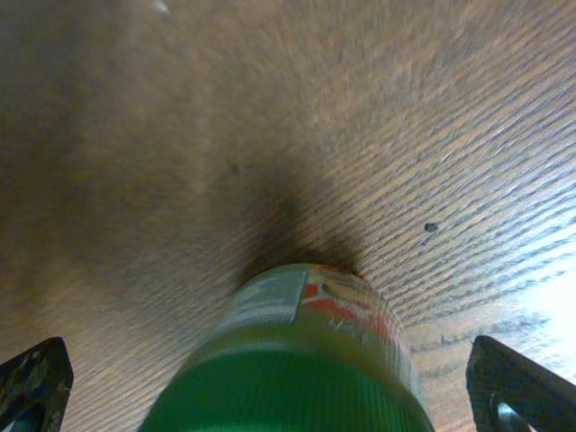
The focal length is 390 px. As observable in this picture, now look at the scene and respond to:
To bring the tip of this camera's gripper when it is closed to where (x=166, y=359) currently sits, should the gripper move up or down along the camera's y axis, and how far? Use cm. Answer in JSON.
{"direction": "down", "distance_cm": 2.3}

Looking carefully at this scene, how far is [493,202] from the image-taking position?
0.13 metres

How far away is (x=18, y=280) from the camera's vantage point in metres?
0.16

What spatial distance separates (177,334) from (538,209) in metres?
0.13

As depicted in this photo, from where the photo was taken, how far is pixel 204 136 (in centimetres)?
13.5

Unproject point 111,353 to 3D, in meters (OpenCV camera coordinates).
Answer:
(-0.073, 0.057, 0.157)

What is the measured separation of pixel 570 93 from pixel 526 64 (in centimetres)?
1.5

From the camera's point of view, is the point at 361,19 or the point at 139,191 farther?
the point at 139,191

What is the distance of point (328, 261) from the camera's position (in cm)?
13.7

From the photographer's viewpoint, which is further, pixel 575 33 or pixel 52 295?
pixel 52 295

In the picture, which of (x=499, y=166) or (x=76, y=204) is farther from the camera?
(x=76, y=204)

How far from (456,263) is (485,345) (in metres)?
0.04

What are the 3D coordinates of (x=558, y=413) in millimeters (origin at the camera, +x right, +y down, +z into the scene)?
(46, 34, 68)

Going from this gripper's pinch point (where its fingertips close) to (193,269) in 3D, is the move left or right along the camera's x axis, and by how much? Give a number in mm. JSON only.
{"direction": "left", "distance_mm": 31}

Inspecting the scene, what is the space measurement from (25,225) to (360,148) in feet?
0.44

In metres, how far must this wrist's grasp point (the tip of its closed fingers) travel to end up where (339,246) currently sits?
0.05

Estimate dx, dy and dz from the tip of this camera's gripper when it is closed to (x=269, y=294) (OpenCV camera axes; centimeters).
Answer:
(-0.1, -1.3, 1.2)

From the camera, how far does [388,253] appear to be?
134 millimetres

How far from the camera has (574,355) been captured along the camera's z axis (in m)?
0.13

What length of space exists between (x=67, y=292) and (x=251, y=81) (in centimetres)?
11.1

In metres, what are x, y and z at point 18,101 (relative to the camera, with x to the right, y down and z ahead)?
(-0.102, -0.043, 0.142)

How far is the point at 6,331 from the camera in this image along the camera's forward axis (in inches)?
6.40

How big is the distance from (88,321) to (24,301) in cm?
3.0

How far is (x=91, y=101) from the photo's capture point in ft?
0.45

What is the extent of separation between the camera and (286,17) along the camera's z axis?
124 mm
